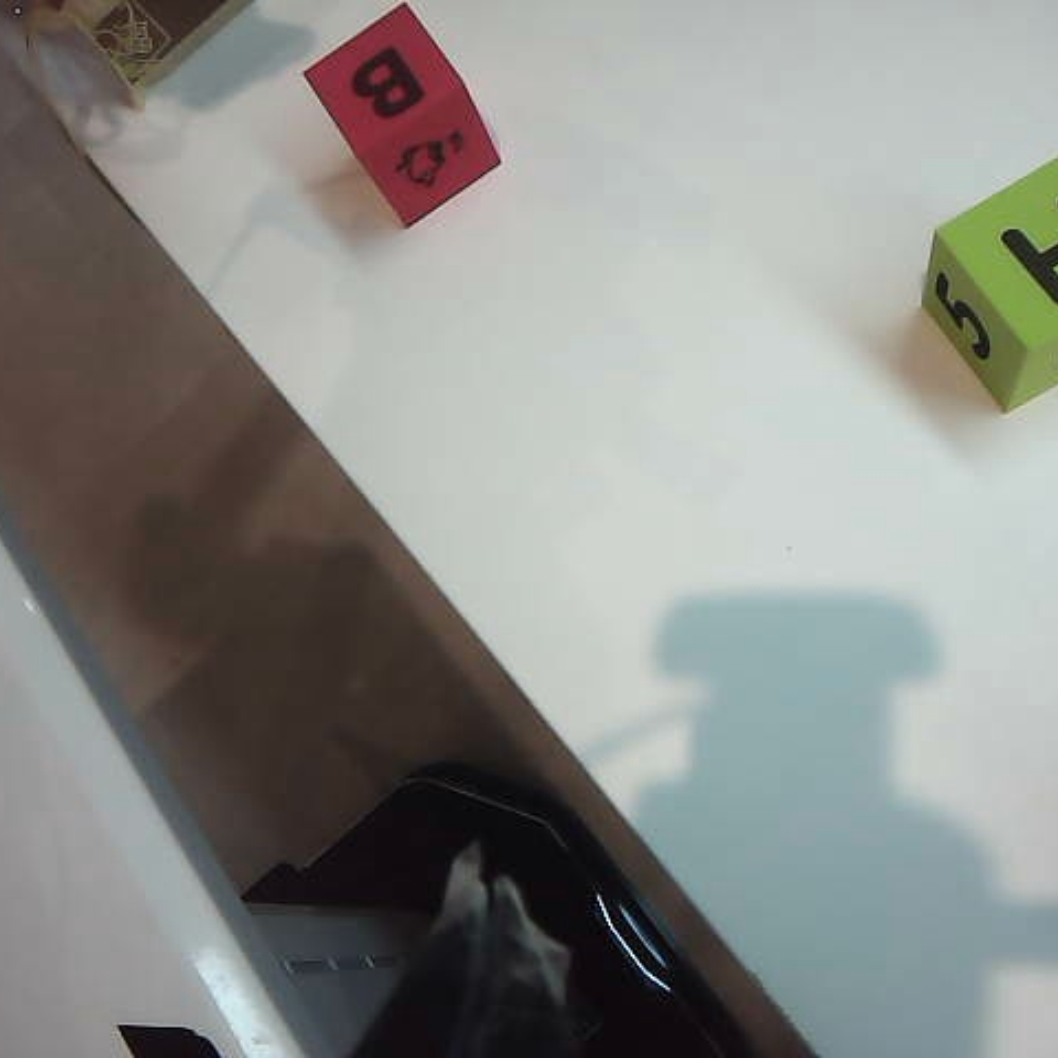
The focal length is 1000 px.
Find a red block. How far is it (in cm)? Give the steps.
Location: (389, 89)
Opposite edges: (354, 148), (460, 77)
Size in pixels = √((460 − 354)² + (148 − 77)²) = 128 px
Actual size ≈ 4.8 cm
Distance = focal length × actual size ÷ size in pixels = 1000 × 4.8 ÷ 128 = 37.5 cm
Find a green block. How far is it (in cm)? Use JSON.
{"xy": [1045, 276], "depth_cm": 30.6}
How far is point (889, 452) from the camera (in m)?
0.35
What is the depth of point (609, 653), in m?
0.36
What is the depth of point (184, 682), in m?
1.24
